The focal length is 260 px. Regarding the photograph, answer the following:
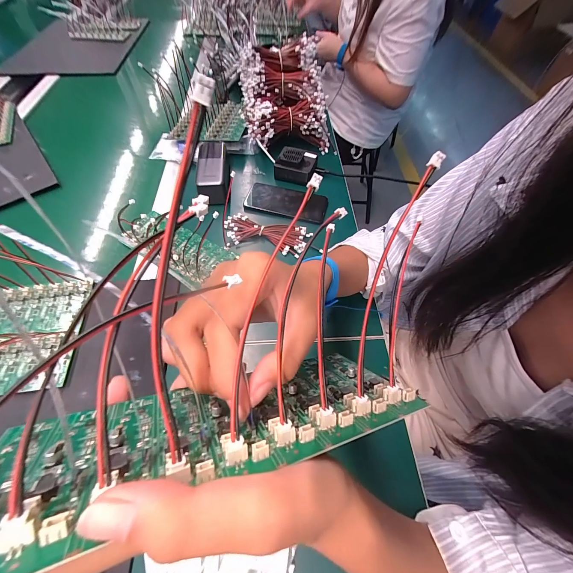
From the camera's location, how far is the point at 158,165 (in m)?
0.585

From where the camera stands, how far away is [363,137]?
38.23 inches

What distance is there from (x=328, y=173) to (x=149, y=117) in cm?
137.7

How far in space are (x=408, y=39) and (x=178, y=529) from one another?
3.407ft

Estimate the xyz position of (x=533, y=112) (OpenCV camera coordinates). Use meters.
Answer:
(0.209, -0.147, 0.221)

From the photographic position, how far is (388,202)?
136.0cm

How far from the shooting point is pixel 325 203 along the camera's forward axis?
0.500m

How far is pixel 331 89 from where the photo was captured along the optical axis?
944 mm

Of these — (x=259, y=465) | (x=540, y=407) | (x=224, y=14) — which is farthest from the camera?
(x=224, y=14)

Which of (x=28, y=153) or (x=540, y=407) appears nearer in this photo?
(x=540, y=407)

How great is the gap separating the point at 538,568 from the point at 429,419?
0.801 ft

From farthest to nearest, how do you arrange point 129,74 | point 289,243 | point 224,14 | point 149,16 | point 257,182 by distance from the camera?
point 129,74 > point 149,16 > point 224,14 > point 257,182 > point 289,243

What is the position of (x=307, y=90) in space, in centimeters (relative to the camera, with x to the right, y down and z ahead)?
(4.7, -42.6, 56.7)

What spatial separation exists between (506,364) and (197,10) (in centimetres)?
142.2

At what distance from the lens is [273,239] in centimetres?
46.2

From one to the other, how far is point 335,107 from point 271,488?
3.620ft

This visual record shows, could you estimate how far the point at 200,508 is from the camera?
0.266 feet

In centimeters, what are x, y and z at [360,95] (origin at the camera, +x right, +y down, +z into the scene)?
(24.5, -63.2, 86.4)

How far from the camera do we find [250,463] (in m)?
0.106

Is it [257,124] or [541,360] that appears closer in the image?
[541,360]

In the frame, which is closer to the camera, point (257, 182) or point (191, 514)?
point (191, 514)

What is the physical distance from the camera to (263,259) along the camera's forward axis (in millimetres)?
143

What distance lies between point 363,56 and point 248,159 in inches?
21.85
